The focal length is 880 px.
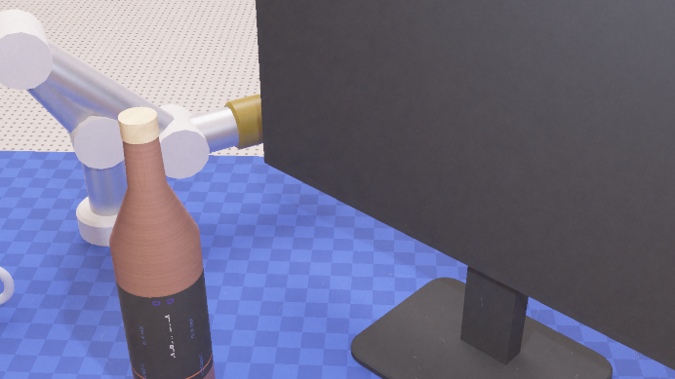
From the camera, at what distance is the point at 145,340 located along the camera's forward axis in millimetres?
757

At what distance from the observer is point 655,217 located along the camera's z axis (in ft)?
2.180

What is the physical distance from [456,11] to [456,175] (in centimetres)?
15.2

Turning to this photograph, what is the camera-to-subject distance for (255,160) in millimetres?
1214

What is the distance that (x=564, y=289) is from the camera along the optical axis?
2.479 ft

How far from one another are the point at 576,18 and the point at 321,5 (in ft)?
0.868

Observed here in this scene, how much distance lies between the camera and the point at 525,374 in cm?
84.9

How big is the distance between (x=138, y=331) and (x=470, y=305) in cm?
32.1

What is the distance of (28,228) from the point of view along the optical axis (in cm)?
107.5

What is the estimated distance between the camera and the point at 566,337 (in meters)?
0.894

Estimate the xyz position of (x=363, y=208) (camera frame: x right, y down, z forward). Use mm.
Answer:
(26, 19, 899)

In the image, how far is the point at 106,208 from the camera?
102.9cm

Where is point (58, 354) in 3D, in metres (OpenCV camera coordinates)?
(-0.285, 0.168, 0.887)

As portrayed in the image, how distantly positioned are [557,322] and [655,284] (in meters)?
0.250

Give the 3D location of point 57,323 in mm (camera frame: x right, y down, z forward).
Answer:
(-298, 143, 926)

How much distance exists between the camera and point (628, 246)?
0.692 m
